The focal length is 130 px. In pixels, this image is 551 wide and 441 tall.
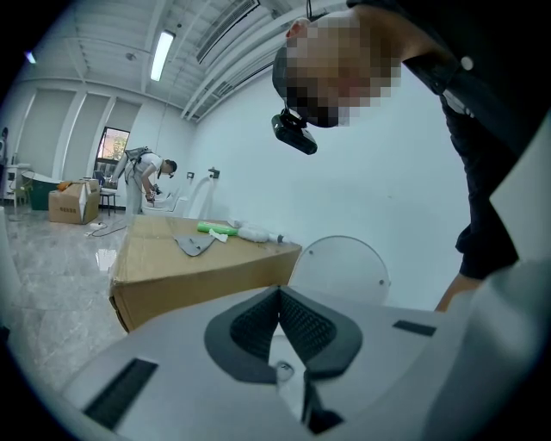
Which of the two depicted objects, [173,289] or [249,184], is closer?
[173,289]

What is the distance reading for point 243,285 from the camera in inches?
17.67

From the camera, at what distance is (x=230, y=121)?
1455mm

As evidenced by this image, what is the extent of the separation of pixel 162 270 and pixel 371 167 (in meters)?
0.909

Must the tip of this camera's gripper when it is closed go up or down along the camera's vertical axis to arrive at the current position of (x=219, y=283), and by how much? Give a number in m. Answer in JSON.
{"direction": "down", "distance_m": 0.141}

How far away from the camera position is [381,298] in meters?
0.304

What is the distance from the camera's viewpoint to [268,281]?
568 millimetres

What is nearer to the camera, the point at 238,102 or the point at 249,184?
the point at 249,184

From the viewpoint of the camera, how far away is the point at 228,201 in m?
1.272

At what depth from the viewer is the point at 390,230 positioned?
483 mm

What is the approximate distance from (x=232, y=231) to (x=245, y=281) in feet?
1.033

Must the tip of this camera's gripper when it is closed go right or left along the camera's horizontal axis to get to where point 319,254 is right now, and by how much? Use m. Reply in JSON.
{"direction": "right", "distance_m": 0.157}

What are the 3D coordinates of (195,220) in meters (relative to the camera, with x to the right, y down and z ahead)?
(-0.504, -0.002, 0.730)

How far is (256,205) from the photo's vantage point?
1019 millimetres

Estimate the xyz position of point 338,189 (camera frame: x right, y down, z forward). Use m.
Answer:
(0.335, -0.173, 0.647)

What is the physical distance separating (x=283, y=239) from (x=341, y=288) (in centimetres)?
40.7

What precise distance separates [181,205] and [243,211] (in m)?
1.376

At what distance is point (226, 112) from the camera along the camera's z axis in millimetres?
1567

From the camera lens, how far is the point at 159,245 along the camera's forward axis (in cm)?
34.9

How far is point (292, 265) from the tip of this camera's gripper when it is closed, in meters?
0.646

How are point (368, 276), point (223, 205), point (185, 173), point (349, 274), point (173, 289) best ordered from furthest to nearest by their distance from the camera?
point (185, 173)
point (223, 205)
point (349, 274)
point (368, 276)
point (173, 289)

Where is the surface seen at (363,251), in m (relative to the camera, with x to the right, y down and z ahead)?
(0.286, 0.098, 0.373)

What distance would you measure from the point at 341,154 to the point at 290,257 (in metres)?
0.639

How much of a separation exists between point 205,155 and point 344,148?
2081mm

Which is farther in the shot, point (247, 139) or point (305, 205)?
point (247, 139)

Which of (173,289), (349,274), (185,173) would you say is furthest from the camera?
(185,173)

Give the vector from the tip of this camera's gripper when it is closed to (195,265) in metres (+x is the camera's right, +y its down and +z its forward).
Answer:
(-0.238, 0.074, 0.217)
